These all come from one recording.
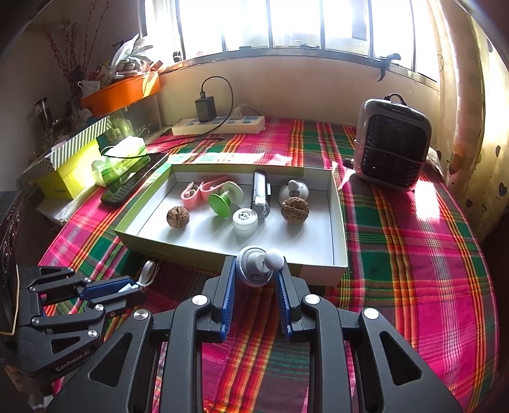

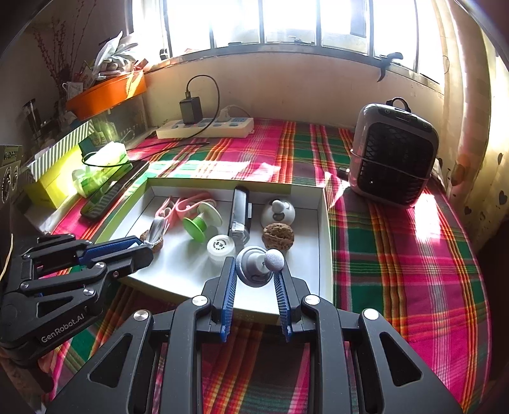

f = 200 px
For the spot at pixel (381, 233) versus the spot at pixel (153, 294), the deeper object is the spot at pixel (381, 233).
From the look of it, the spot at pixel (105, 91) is 12 inches from the camera.
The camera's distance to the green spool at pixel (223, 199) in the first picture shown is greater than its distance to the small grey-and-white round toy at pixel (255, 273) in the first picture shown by 4 inches.
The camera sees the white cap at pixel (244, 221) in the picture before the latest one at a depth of 8 inches.
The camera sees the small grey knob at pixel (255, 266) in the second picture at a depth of 4 inches.
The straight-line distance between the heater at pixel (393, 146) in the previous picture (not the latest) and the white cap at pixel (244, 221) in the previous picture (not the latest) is 9 inches.
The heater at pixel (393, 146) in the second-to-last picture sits 8 inches from the camera.
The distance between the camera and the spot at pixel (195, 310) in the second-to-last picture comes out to 3 inches.
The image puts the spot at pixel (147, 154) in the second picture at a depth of 16 inches.
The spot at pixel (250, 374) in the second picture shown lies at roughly 5 inches from the camera.
